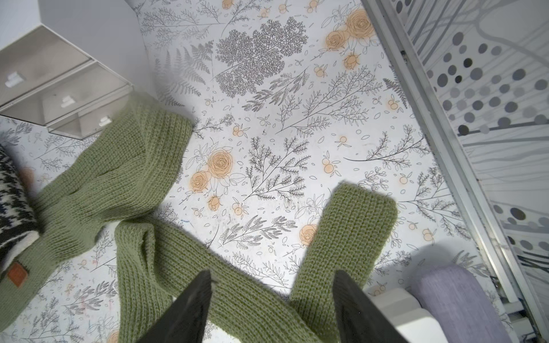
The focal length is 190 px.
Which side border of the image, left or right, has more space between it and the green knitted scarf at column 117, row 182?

Right

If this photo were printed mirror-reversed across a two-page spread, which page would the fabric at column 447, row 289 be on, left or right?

Left

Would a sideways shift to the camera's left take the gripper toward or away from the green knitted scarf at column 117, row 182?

Toward

